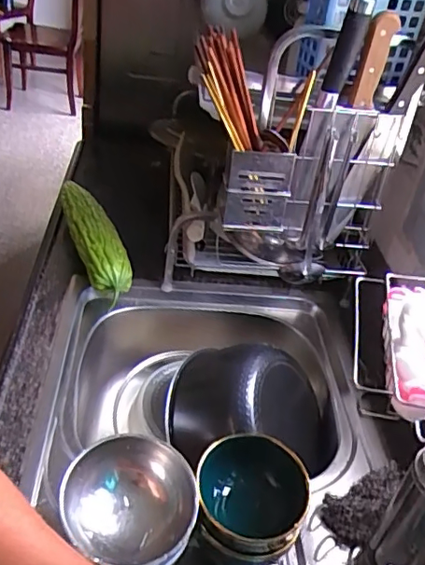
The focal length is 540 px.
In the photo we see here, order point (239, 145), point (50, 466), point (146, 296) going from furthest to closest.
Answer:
point (146, 296) → point (239, 145) → point (50, 466)

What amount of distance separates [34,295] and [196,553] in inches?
17.50

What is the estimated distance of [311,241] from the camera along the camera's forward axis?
0.764 meters

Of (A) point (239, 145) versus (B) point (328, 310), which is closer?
(A) point (239, 145)

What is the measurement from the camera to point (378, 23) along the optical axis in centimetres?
61.1

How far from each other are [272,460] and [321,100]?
422 mm

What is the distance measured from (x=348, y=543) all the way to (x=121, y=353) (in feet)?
1.748

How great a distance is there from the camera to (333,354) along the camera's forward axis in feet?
2.817

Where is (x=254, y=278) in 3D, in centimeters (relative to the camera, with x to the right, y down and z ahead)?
(6.9, -0.7, 90.6)

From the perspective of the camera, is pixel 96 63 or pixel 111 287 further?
pixel 96 63

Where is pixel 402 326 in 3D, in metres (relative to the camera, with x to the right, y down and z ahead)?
(0.163, 0.038, 0.474)

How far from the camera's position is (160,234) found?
1.292 metres

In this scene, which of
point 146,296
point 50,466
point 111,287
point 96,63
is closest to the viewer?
point 50,466

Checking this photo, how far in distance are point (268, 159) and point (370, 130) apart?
134 millimetres

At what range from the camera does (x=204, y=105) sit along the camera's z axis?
0.731m

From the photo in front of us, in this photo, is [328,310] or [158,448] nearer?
[158,448]

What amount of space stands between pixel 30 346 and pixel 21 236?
1.598 metres

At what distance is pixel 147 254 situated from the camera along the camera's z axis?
1.344m

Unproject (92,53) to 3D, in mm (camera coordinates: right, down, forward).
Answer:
(-281, -539, 1273)

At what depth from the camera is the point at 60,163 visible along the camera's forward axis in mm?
2783

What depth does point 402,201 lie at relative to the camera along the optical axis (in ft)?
2.620

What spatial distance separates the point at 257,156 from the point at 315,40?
154mm

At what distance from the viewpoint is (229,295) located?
2.926 ft
